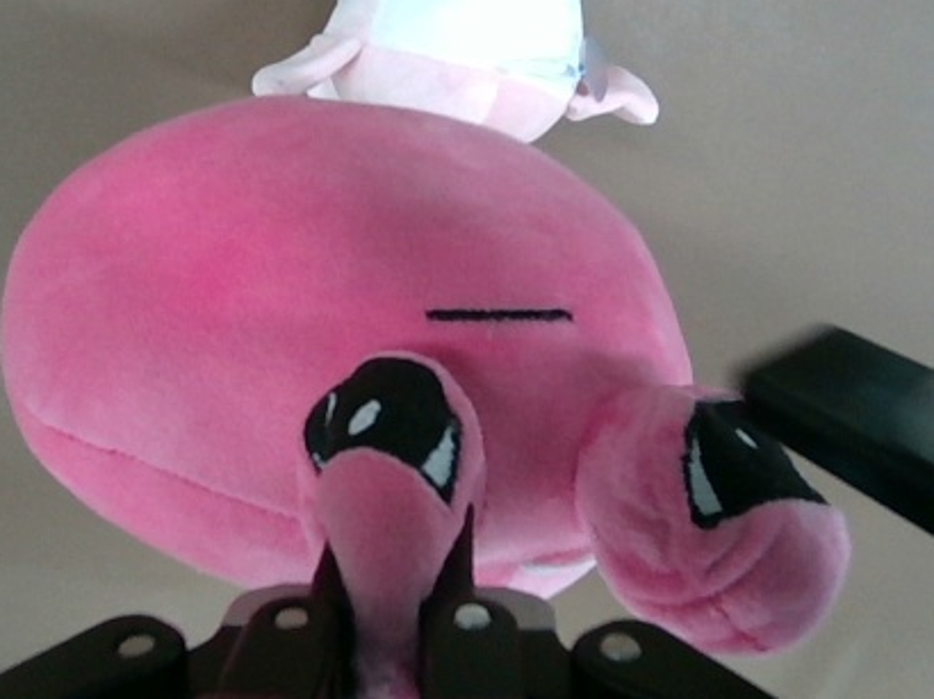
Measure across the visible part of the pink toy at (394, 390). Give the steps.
True span ≈ 17.3 cm
Edges: (101, 158), (723, 650)
Apparent span = √((723 − 101)² + (650 − 158)²) = 793 px
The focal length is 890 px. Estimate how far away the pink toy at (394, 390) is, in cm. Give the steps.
Depth = focal length × true span / apparent span = 890 × 17.3 / 793 = 19.4 cm
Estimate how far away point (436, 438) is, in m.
0.14
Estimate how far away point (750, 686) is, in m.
0.10
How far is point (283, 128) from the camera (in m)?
0.21
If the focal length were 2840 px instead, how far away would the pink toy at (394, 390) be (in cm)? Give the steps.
Depth = focal length × true span / apparent span = 2840 × 17.3 / 793 = 62.0 cm
